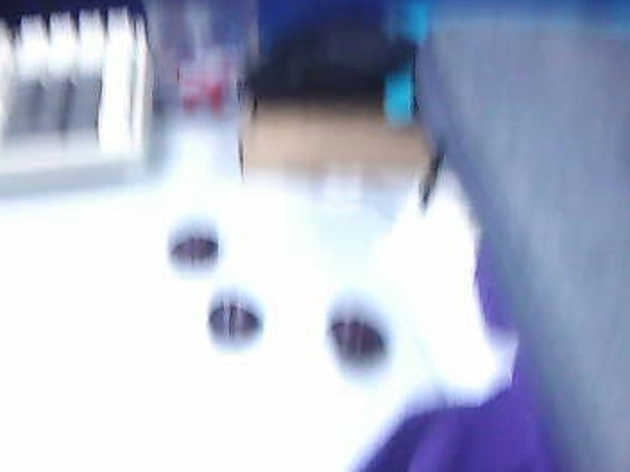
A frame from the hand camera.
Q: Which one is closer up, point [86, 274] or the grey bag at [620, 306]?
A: The grey bag at [620, 306] is the nearer one.
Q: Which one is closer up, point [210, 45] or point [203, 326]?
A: Point [203, 326] is the nearer one.
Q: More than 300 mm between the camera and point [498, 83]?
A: Yes
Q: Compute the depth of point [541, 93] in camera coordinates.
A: I'd say 371 mm.
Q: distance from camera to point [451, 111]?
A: I'd say 365 mm.
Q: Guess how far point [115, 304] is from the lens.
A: I'd estimate 417 mm.
